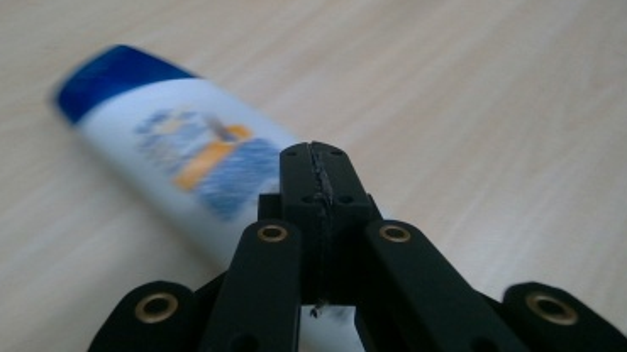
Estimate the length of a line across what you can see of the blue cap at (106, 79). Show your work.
Physical size ≈ 4.6 cm
Edge pixels: (56, 99), (161, 59)
Size in the image = √((161 - 56)² + (99 - 59)²) = 112 px
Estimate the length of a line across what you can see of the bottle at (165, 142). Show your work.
Physical size ≈ 5.3 cm
Edge pixels: (136, 187), (206, 81)
Size in the image = √((206 - 136)² + (187 - 81)²) = 127 px
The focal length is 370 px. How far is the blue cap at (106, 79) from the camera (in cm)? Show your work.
Distance = focal length × physical size / size in the image = 370 × 4.6 / 112 = 15.2 cm
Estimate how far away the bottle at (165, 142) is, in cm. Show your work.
Distance = focal length × physical size / size in the image = 370 × 5.3 / 127 = 15.4 cm
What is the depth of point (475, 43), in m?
0.220
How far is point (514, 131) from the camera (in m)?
0.198
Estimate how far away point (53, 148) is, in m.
0.164
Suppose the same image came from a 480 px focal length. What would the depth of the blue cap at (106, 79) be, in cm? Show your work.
Distance = focal length × physical size / size in the image = 480 × 4.6 / 112 = 19.7 cm
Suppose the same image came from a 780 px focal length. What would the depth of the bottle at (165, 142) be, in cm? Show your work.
Distance = focal length × physical size / size in the image = 780 × 5.3 / 127 = 32.6 cm
